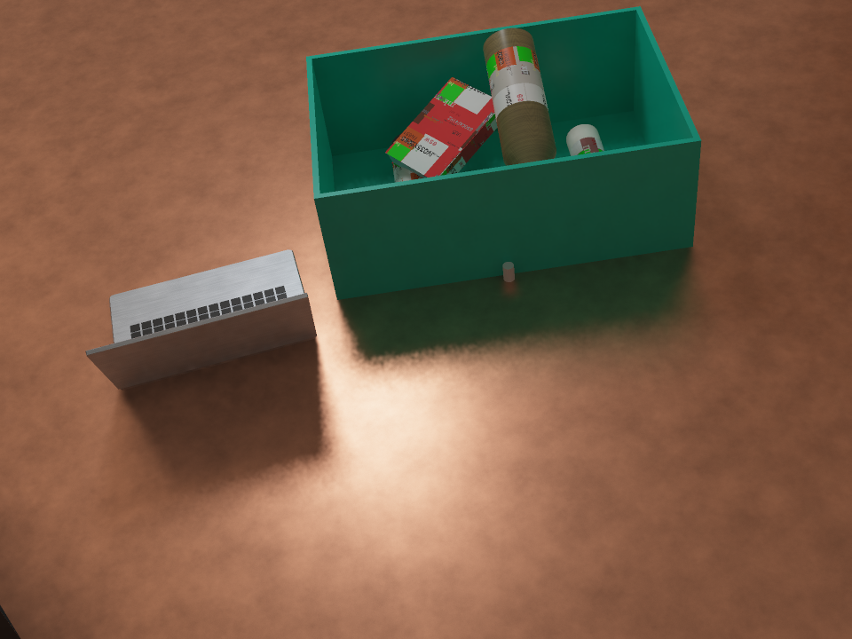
Taking the laptop located at (208, 334) as the reference, how far behind it is the book located at (445, 131) in depth? -> 0.30 meters
Taking the bottle located at (518, 98) as the reference, how far behind it is the spot at pixel (596, 111) in depth? -> 0.30 meters
Taking the spot at pixel (675, 200) as the reference, how far behind it is the spot at pixel (374, 180) in depth? -> 0.29 meters
From where this photo was taken, how far away is the spot at pixel (481, 82)? -> 2.11 meters
What's the 3D distance the book located at (445, 131) to the cap located at (508, 272)? -> 0.29 meters
Guess how far the cap located at (508, 272) is from the lens. -> 1.89 meters
